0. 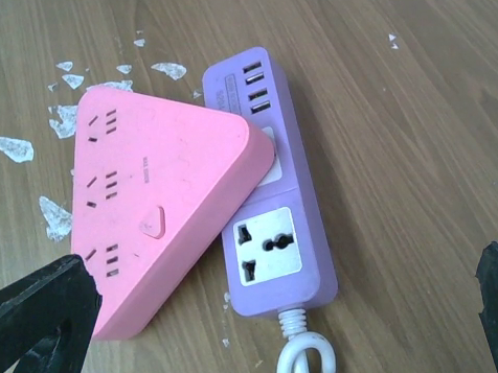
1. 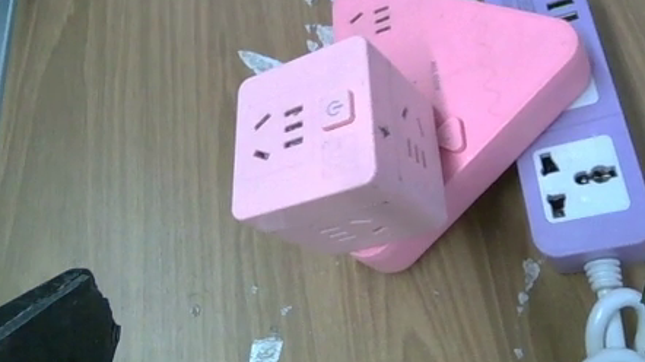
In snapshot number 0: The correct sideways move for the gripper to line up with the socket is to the left.
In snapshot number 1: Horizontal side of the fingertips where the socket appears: right
